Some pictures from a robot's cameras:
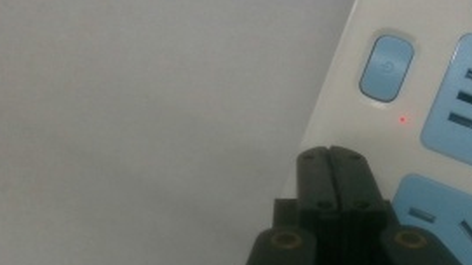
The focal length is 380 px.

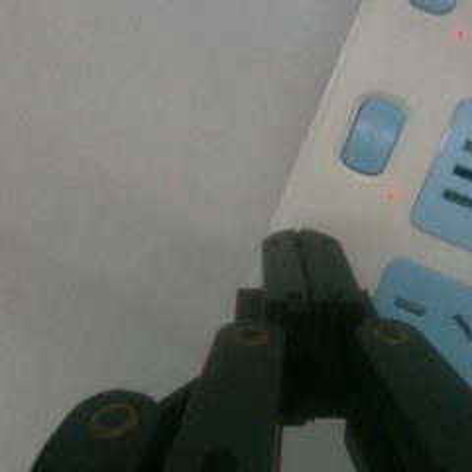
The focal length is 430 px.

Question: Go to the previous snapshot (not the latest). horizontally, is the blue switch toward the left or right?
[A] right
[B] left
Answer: [A]

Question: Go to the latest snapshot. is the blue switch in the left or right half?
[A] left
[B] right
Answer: [B]

